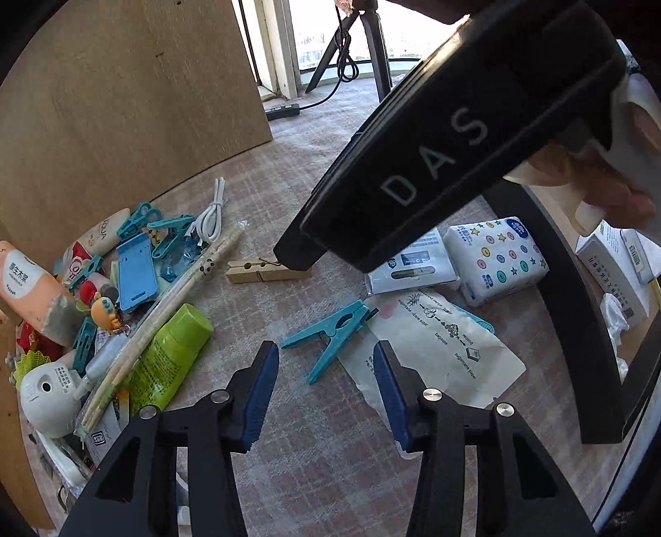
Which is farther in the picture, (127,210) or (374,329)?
(127,210)

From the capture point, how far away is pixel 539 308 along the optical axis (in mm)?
145

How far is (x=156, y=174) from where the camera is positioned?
216 millimetres

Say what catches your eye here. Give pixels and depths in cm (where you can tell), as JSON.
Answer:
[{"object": "teal clothes peg", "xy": [331, 335], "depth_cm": 13.8}, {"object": "white box", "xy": [612, 269]}, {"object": "black tray", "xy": [578, 331]}, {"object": "star-patterned tissue pack", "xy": [498, 258], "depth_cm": 13.6}]

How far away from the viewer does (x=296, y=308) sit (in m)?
0.16

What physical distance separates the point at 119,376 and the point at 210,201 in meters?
0.17

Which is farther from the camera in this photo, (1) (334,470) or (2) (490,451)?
(1) (334,470)

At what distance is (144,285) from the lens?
153 mm

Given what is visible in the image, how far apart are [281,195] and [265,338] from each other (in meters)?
0.12

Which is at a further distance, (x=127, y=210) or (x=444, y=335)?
(x=127, y=210)

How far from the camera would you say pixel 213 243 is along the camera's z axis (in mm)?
180

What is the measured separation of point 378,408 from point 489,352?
0.07 metres

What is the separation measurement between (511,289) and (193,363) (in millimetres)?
218

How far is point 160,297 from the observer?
0.15m

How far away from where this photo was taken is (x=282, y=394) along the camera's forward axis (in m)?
0.14

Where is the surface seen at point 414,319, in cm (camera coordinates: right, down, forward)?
(4.8, 2.2, 13.2)

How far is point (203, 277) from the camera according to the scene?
16.8 cm

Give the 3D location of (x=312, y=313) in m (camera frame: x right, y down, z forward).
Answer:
(-0.009, 0.022, 0.161)
